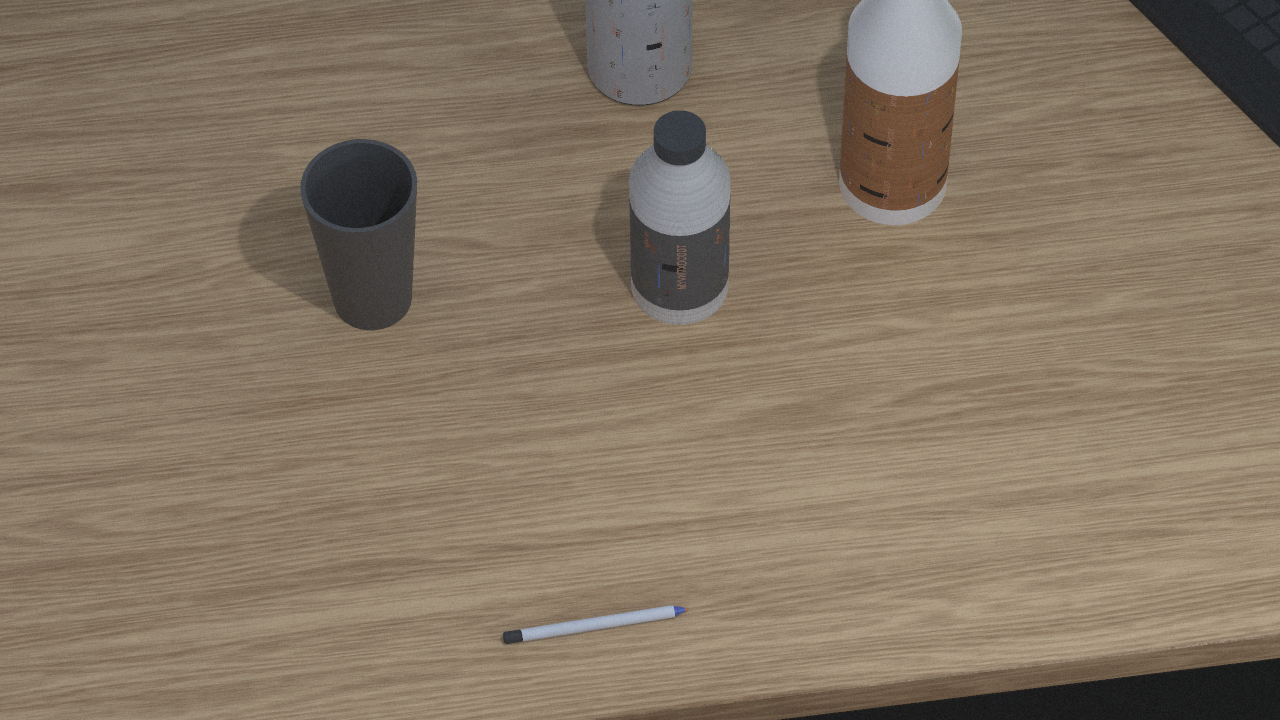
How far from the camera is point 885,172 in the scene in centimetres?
213.6

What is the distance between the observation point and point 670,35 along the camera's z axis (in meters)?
2.181

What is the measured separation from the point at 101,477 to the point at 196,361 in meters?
0.096

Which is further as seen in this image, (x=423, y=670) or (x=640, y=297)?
(x=640, y=297)

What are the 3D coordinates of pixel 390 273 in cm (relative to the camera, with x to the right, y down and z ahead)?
(-14.7, -5.1, 208.8)

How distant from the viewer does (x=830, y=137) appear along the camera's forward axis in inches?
87.29

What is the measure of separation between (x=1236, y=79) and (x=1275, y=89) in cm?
2.5

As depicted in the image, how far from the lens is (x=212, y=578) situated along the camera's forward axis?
2.040 meters

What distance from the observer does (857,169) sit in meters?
2.149

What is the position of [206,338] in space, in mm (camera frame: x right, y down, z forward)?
(-260, -13, 2135)

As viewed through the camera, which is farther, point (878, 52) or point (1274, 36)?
point (1274, 36)

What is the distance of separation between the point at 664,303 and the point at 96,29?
1.411 feet

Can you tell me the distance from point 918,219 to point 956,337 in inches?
3.52

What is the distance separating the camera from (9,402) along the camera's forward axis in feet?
6.924

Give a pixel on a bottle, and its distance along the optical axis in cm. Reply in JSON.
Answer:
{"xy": [679, 223], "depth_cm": 205.4}

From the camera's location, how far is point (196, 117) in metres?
2.231

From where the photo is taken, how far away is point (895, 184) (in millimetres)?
2144

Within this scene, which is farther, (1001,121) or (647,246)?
(1001,121)
